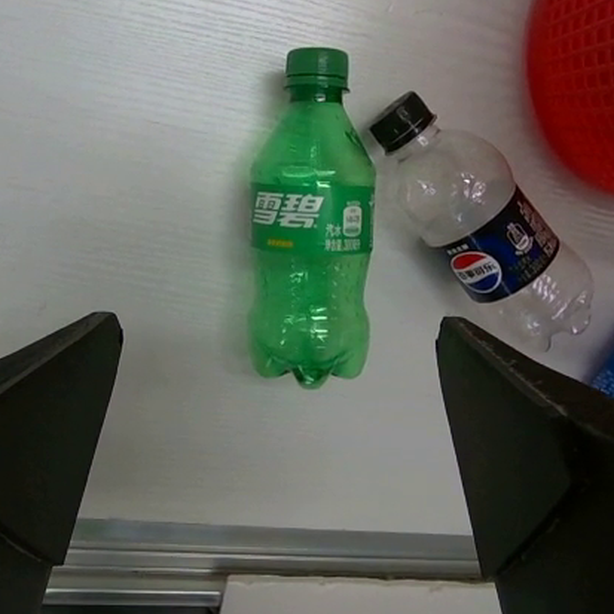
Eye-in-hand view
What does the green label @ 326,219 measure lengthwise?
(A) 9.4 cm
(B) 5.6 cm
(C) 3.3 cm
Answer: B
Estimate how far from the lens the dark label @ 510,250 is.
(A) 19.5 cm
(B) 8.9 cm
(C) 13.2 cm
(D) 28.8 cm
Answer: D
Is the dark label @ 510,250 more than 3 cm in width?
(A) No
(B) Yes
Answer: B
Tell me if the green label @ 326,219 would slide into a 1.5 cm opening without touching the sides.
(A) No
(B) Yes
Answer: A
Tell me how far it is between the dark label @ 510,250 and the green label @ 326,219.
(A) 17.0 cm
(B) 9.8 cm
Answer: B
